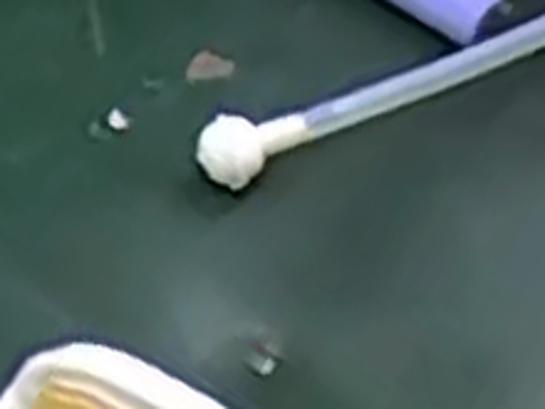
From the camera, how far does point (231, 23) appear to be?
394mm

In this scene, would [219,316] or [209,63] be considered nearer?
[219,316]

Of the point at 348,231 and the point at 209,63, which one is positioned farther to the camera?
the point at 209,63

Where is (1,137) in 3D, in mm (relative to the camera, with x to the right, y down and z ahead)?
(-56, -14, 360)

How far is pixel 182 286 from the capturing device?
0.345m

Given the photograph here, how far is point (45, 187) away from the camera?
356mm

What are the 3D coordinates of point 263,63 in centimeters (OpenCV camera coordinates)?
(-0.2, -3.2, 38.5)

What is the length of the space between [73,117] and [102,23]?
32 mm

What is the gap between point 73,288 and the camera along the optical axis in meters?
0.344

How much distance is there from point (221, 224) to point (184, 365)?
1.30 inches

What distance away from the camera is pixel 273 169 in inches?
14.15

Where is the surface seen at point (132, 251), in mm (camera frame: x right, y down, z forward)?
(-28, 9, 350)

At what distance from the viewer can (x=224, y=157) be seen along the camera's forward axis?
0.357 meters

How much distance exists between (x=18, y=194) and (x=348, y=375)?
7.7cm

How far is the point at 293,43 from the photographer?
1.273 ft

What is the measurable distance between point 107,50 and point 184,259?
0.062 meters

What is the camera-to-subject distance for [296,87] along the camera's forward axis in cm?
37.8

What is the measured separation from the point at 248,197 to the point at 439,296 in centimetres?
4.5

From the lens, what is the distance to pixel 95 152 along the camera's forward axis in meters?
0.365
